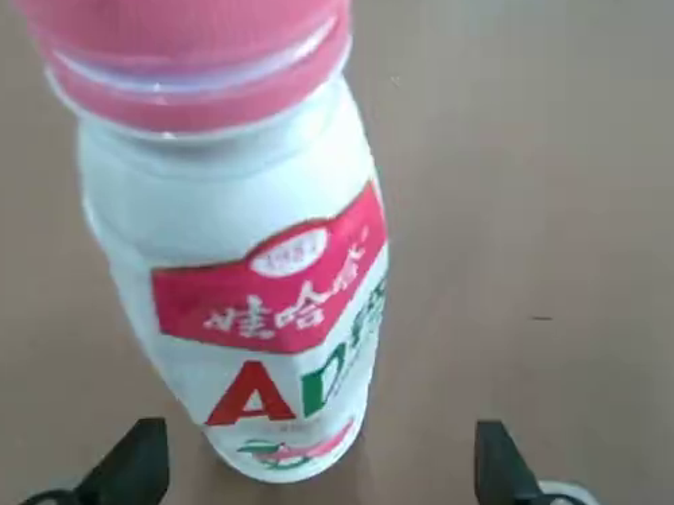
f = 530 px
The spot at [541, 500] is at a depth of 9.7 cm.
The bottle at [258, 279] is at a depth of 8.3 cm.
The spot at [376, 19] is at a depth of 37.0 cm.
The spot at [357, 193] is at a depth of 8.9 cm.
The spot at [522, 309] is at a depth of 25.3 cm.
